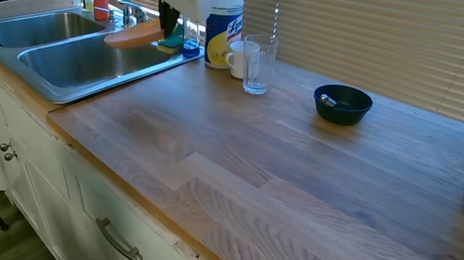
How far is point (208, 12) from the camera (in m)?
0.677
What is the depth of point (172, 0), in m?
0.702
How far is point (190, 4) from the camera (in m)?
0.674
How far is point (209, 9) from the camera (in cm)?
67.7
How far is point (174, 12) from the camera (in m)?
0.729
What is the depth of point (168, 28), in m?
0.771
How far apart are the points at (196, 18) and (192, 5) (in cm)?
2.6
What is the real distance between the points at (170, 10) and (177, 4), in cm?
3.9
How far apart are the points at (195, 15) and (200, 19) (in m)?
0.014
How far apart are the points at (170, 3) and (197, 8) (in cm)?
9.4
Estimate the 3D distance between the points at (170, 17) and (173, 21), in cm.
1.3
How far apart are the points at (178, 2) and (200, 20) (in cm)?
6.3
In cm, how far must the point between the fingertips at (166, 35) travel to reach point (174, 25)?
3.9
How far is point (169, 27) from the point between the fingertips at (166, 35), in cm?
4.1
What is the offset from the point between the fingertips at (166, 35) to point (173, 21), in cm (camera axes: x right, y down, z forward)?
2.0, -2.1, -4.8
